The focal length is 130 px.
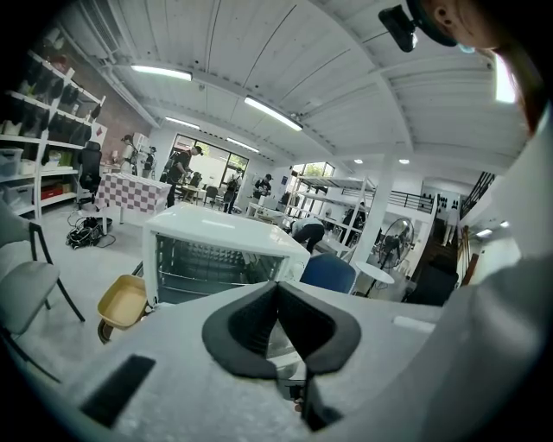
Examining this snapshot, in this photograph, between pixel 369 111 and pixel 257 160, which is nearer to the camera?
pixel 369 111

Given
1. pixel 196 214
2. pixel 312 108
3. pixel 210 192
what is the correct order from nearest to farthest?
pixel 196 214
pixel 312 108
pixel 210 192

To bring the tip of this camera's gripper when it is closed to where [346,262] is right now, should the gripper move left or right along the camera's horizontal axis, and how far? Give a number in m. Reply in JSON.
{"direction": "right", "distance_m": 0.416}

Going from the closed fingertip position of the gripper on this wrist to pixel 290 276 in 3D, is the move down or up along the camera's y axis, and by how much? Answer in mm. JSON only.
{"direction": "down", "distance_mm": 121}

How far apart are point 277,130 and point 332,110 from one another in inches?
71.04

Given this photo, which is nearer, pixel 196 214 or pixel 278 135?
pixel 196 214

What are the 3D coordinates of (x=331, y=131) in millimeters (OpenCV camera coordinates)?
(1264, -1971, 2552)

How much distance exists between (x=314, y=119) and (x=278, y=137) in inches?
63.56

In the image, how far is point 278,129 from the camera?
318.9cm

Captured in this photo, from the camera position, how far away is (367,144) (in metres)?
2.419

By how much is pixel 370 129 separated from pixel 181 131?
5957 millimetres

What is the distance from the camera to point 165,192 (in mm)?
1518

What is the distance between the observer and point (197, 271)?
0.433m

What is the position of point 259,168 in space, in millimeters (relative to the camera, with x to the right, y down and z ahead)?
(-676, -1955, 5046)

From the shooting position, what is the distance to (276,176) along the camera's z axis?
5.295 meters

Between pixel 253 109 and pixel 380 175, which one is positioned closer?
pixel 380 175

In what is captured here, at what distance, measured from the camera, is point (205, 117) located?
311.9cm

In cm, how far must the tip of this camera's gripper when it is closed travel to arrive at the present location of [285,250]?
22.7

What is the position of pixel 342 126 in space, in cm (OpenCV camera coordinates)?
(138.1, -189.7, 222.3)

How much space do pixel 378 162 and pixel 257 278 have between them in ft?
13.635

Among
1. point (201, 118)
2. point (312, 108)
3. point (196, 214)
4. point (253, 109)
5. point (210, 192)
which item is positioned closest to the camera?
point (196, 214)

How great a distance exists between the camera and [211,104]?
256.3cm

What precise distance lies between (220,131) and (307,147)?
2.918 m

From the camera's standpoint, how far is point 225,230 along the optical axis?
0.313 m

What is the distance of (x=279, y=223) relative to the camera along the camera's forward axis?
3.615 meters

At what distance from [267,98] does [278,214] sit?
2652mm

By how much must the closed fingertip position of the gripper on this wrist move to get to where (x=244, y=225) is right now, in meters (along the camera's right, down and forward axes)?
(-0.113, -0.025, 0.303)
